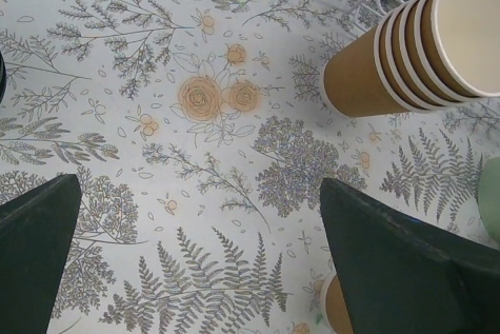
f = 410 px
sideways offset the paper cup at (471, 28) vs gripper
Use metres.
Right 0.185 meters.
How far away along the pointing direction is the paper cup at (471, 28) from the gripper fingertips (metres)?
About 0.156 meters.
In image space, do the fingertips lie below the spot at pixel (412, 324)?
No.
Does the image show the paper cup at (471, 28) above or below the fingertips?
Above.
